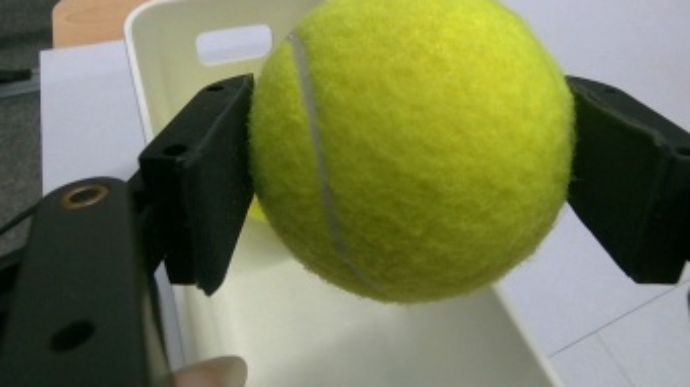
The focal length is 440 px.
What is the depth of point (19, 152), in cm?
101.9
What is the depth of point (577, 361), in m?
0.222
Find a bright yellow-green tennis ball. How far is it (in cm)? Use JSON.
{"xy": [410, 118], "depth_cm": 6.1}
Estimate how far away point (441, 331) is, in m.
0.199
